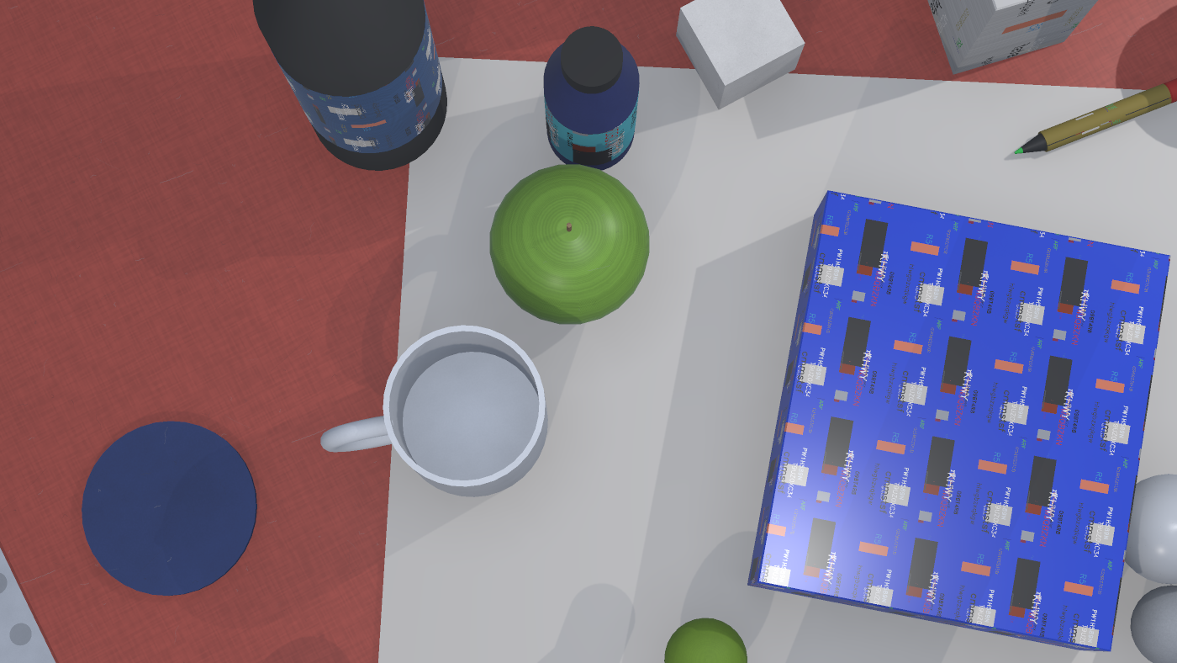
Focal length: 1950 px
Estimate the distance between the camera and the point at 875,575. Measure in metres. Roughly is fine.

0.97

please estimate depth for the coaster located at 169,508
Measure in metres. Roughly is fine.

1.04

I'd like the distance from the camera to the block located at 738,45. Measure in metres. Roughly is fine.

1.03

what is distance between the coaster located at 169,508 and the marker located at 1102,118
Measure in metres. Roughly is fine.

0.55

